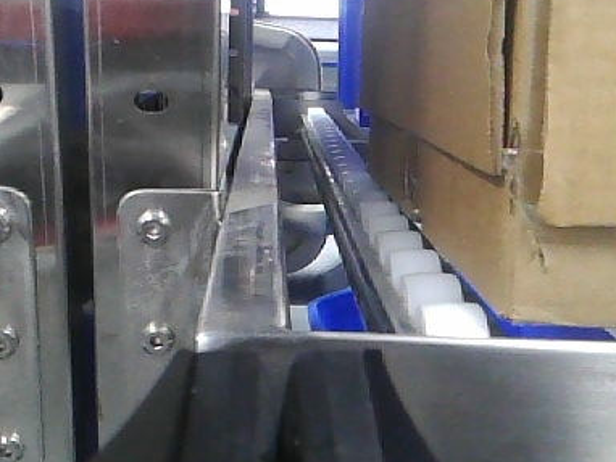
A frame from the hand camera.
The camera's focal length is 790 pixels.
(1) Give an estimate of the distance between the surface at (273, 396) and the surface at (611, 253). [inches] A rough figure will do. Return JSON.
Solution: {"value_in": 8}
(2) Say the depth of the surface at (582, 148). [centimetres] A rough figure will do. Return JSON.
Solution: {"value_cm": 25}
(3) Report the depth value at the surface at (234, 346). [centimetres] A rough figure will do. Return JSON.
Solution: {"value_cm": 15}
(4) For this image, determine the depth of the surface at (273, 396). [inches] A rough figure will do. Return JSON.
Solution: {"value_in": 4}
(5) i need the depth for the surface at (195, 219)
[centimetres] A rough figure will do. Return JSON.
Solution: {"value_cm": 30}
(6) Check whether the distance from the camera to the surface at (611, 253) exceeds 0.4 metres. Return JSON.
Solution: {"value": false}
